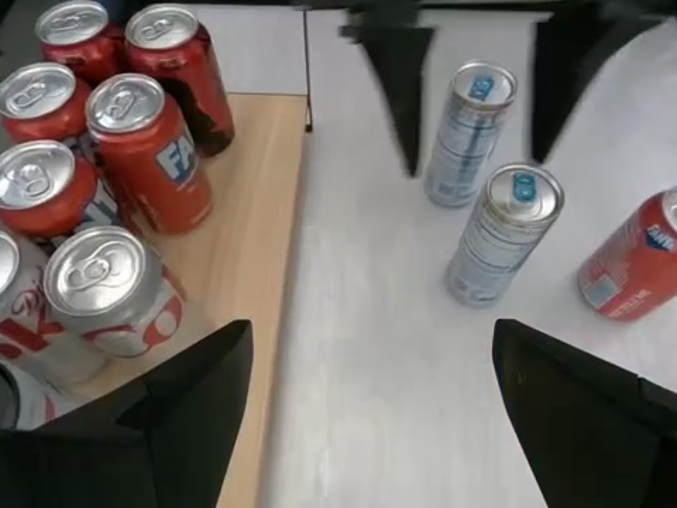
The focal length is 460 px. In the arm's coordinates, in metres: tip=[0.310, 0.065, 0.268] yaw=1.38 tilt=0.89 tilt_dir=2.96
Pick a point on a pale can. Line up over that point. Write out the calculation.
Pale can: pixel (114, 294)
Spot straight below the gripper: (348, 472)
Error right in the picture: about -0.121 m
Error up in the picture: about 0.066 m
Picture right, in the arm's axes = (cos(yaw), sin(yaw)) = (cos(1.38), sin(1.38)) = (0.190, 0.982)
Picture up, in the arm's axes = (-sin(yaw), cos(yaw)) = (-0.982, 0.190)
Move = error right * picture right + error up * picture up = -0.121 * (0.190, 0.982) + 0.066 * (-0.982, 0.190) = (-0.088, -0.106) m
New position = tip + move = (0.310, 0.065) + (-0.088, -0.106) = (0.222, -0.041) m
Length of the move = sqrt((-0.088)^2 + (-0.106)^2) = 0.138 m
Already lined up (within 0.02 m)? 0.138 >= 0.02, so no
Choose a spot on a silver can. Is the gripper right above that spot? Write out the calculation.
Silver can: pixel (518, 205)
Spot straight below the gripper: (348, 472)
Error right in the picture: about 0.113 m
Error up in the picture: about 0.143 m
Picture right, in the arm's axes = (cos(yaw), sin(yaw)) = (cos(1.38), sin(1.38)) = (0.190, 0.982)
Picture up, in the arm's axes = (-sin(yaw), cos(yaw)) = (-0.982, 0.190)
Move = error right * picture right + error up * picture up = 0.113 * (0.190, 0.982) + 0.143 * (-0.982, 0.190) = (-0.119, 0.138) m
New position = tip + move = (0.310, 0.065) + (-0.119, 0.138) = (0.191, 0.203) m
Length of the move = sqrt((-0.119)^2 + 0.138^2) = 0.182 m
Lined up (within 0.02 m)? 0.182 >= 0.02, so no
